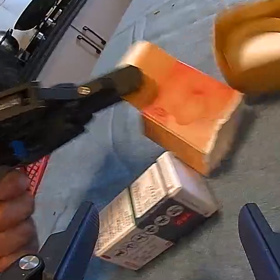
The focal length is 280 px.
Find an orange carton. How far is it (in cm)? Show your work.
Pixel: (196, 121)
Endpoints: (155, 142), (196, 68)
Size in the image = √((196 - 155)² + (142 - 68)²) = 85 px
Real size ≈ 5.8 cm
Distance from the camera = focal length × real size / size in the image = 280 × 5.8 / 85 = 19.1 cm
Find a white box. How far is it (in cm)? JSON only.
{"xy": [159, 211], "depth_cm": 15.2}
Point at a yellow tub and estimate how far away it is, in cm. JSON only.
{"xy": [264, 48], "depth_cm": 16.9}
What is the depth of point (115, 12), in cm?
125.6
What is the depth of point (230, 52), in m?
0.184
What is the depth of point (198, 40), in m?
0.281
